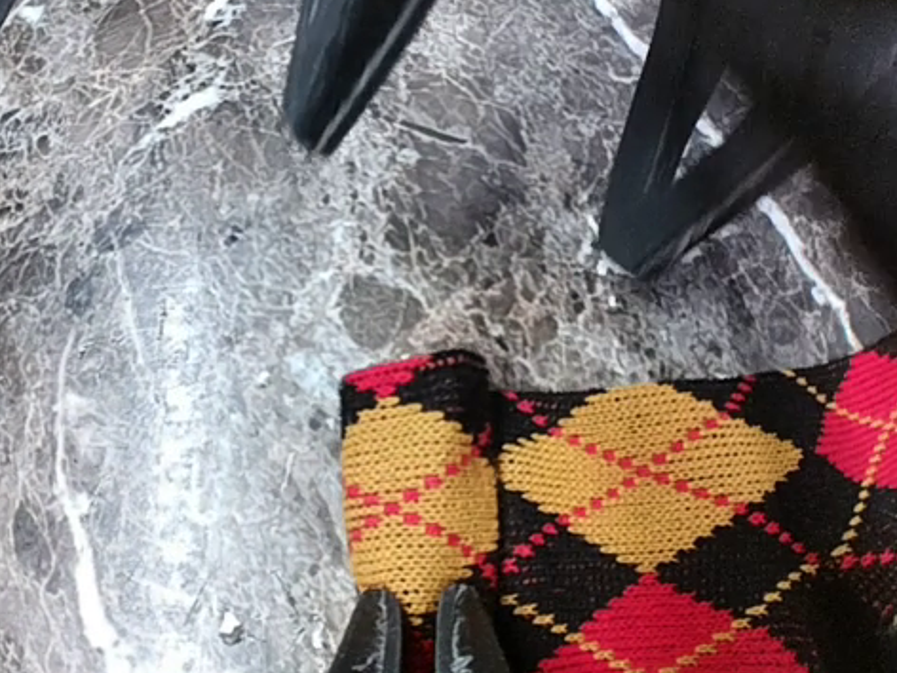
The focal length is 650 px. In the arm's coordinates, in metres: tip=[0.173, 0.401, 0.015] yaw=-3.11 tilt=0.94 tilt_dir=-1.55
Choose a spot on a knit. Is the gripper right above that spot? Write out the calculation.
Knit: at (785, 554)
Where the gripper would land: (417, 618)
Gap right in the image ≈ 0.064 m
Gap up in the image ≈ 0.005 m
Image right, in the arm's axes = (cos(yaw), sin(yaw)) = (cos(-3.11), sin(-3.11)) = (-1.000, -0.032)
Image up, in the arm's axes = (-sin(yaw), cos(yaw)) = (0.032, -1.000)
Move = gap right · image right + gap up · image up = 0.064 · (-1.000, -0.032) + 0.005 · (0.032, -1.000) = (-0.064, -0.007) m
New position = tip + move = (0.173, 0.401) + (-0.064, -0.007) = (0.109, 0.394) m
Distance to move = √((-0.064)² + (-0.007)²) = 0.064 m
Lined up (within 0.02 m)? 0.064 ≥ 0.02, so no
